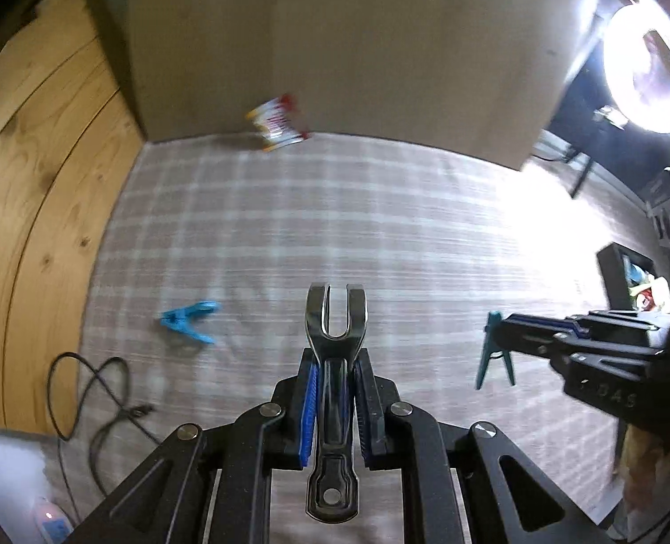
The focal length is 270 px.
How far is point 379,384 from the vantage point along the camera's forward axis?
93 mm

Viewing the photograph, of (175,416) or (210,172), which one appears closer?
(175,416)

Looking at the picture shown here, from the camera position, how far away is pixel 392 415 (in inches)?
2.81

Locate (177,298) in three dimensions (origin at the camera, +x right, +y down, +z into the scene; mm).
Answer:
(-132, 21, 202)

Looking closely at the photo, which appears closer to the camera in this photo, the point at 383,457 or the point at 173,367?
the point at 383,457

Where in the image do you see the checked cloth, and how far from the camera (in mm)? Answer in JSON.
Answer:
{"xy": [341, 224], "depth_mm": 246}

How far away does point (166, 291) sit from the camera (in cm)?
20.3

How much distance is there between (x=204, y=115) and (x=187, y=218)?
0.142m

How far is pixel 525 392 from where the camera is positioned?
0.201m

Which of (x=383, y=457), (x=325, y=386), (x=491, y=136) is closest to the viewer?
(x=383, y=457)

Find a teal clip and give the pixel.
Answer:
(492, 353)

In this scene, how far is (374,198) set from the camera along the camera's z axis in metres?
0.262

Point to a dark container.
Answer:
[621, 277]

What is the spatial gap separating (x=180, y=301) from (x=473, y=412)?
26.6cm

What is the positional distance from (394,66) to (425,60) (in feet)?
0.127

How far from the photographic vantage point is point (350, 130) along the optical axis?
304mm

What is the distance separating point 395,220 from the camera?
0.255 m

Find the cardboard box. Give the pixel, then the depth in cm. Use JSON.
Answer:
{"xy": [341, 59], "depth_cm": 23.7}

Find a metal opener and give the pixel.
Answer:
(335, 339)

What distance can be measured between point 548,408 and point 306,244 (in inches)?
11.88

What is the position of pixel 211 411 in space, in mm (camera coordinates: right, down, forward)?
(-94, 104, 172)

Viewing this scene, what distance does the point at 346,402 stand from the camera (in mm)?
91
